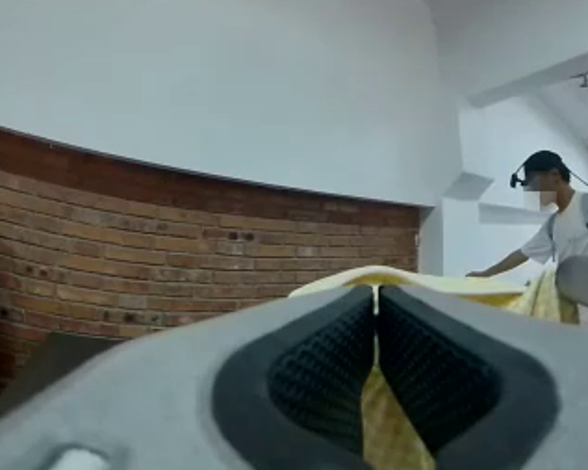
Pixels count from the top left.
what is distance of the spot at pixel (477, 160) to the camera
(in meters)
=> Somewhere near 1.446 m.
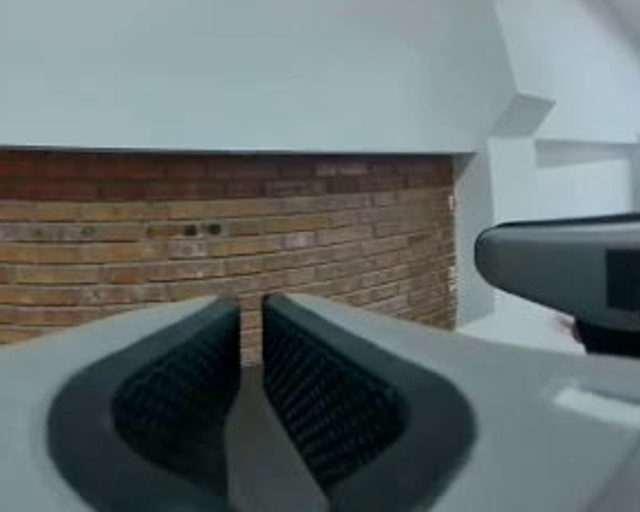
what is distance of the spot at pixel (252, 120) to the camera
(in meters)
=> Somewhere near 0.834 m.
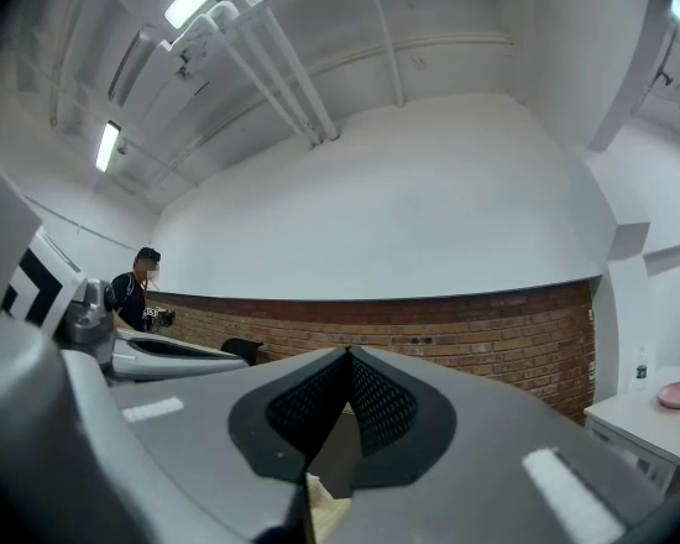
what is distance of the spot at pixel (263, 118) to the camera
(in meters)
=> Somewhere near 1.466 m.
